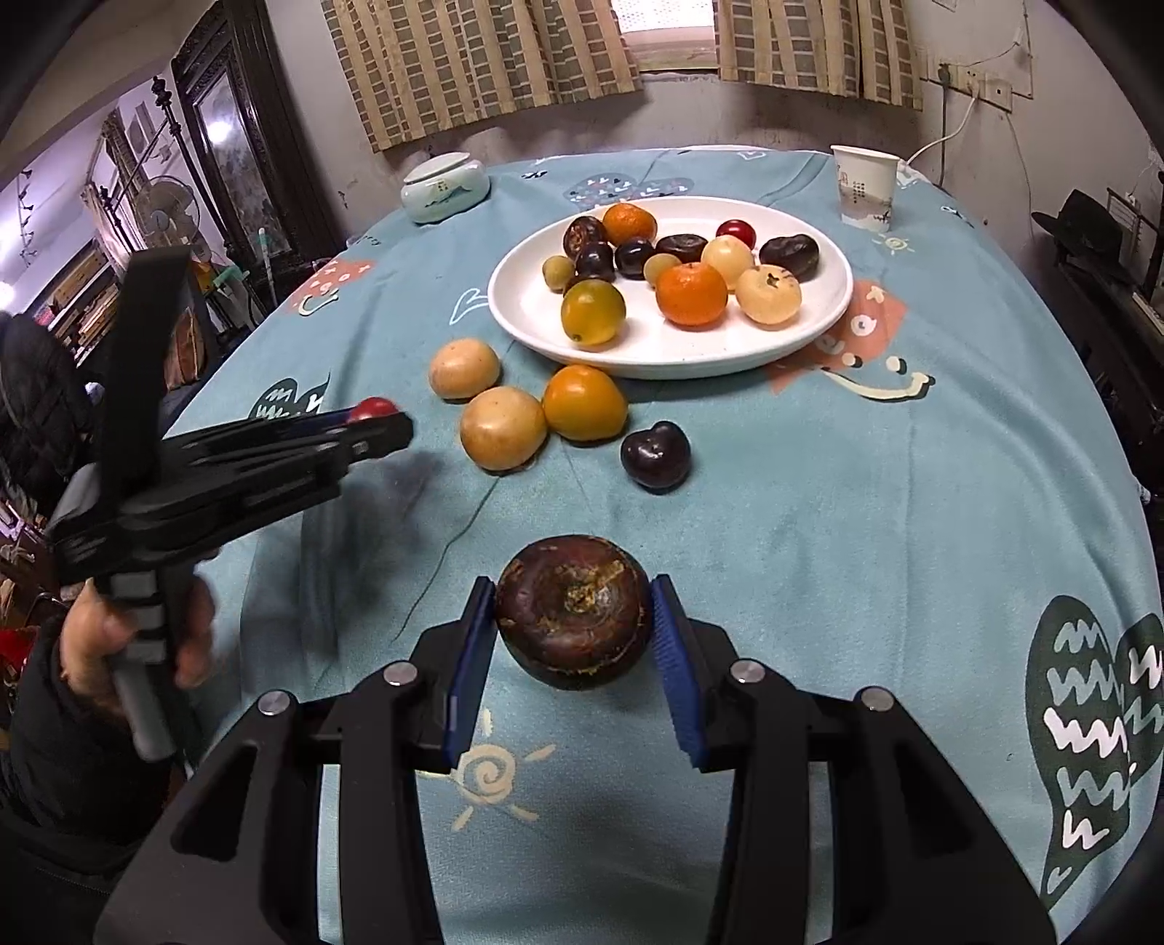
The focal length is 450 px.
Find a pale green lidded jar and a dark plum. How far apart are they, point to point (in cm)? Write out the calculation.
Pale green lidded jar: pixel (444, 189), depth ≈ 52.1 cm
Dark plum: pixel (654, 455), depth ≈ 19.5 cm
Gap in the image plane ≈ 45.4 cm
Depth gap = 52.1 − 19.5 = 32.6 cm
Distance = √(gap in the image plane² + depth gap²) = √(45.4² + 32.6²) = 55.9 cm
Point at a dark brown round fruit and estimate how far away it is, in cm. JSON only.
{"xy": [574, 617], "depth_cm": 10.5}
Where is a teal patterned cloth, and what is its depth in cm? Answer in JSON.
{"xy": [874, 509], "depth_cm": 16.8}
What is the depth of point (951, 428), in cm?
17.4
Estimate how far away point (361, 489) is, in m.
0.245
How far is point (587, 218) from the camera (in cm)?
32.2
